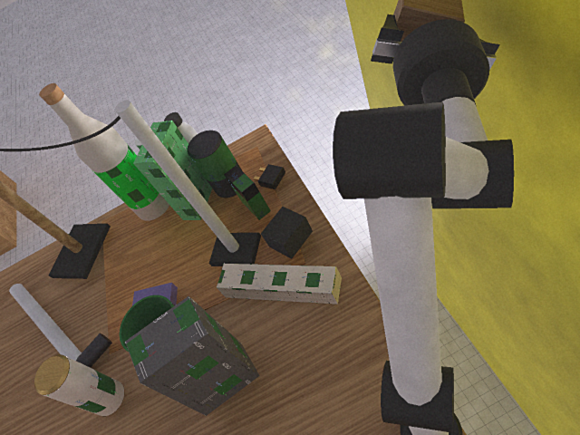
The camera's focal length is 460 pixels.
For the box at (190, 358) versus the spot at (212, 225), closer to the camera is the box at (190, 358).
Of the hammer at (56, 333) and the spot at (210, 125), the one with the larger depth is the spot at (210, 125).
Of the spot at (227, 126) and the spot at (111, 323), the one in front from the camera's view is the spot at (111, 323).
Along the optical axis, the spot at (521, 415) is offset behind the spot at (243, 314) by 469 millimeters.
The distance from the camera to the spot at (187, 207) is 826 millimeters.
